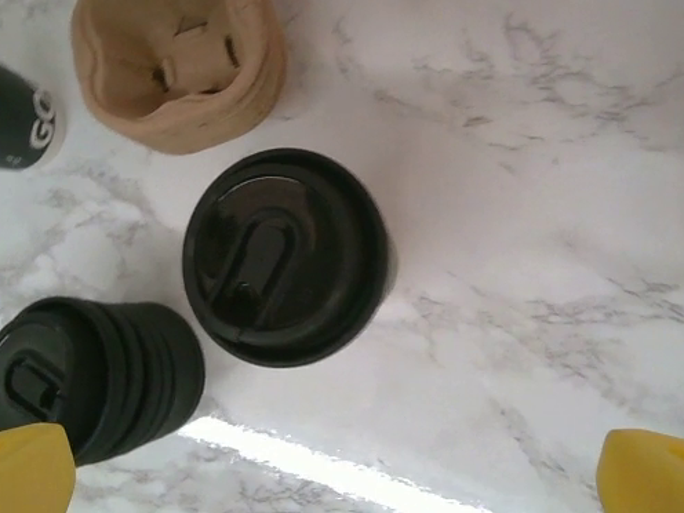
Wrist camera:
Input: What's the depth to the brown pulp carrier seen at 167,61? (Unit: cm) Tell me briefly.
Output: Close to 32.0 cm.
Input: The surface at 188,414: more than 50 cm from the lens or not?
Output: No.
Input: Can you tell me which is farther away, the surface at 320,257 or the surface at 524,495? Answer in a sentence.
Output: The surface at 524,495 is the more distant one.
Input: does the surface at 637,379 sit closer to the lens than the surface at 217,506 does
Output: Yes.
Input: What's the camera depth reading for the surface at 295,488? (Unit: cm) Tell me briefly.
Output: Approximately 32.9 cm.
